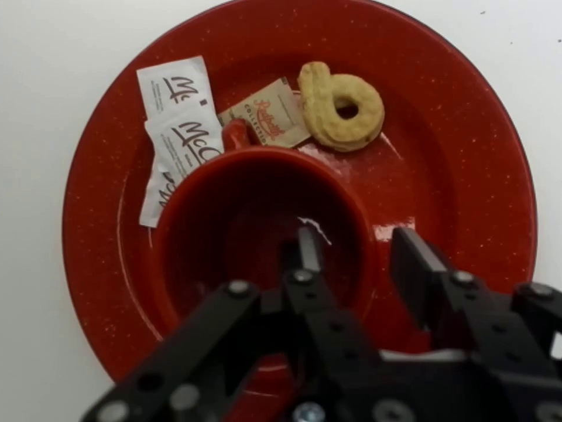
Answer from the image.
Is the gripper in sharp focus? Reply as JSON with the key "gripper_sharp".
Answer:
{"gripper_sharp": false}
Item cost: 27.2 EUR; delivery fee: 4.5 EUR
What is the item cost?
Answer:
27.2 EUR
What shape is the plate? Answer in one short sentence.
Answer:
The plate is round.
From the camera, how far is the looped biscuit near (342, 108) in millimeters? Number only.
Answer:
249
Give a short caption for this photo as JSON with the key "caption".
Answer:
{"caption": "A gripper over a red cup on a red plate with packets and a biscuit"}
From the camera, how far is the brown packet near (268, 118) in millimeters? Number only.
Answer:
258
